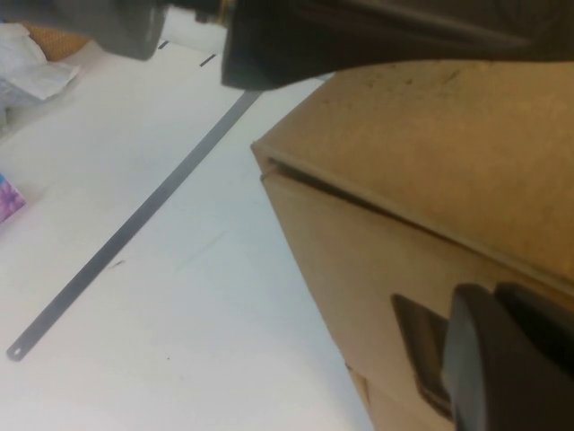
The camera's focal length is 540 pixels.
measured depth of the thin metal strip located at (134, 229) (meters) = 0.656
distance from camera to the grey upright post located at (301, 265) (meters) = grey upright post not found
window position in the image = can't see any window
